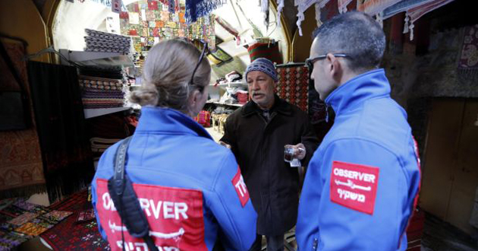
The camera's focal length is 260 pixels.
From where the picture was taken, the blue jacket collar @ (168, 122) is about 75 centimetres away.
From where the picture was taken, the dark winter coat @ (269, 160) is about 148 centimetres away.
From where the picture was taken, the eyeglasses @ (197, 66) is about 79 centimetres away.
From where the picture was taken, the hanging textile @ (60, 128) is about 185 centimetres away.
From where the picture was taken, the point at (33, 70) is about 170 centimetres away.
From where the picture was taken, the point at (463, 156) is about 224 centimetres away.
The point at (196, 205) sits 71 centimetres from the camera.
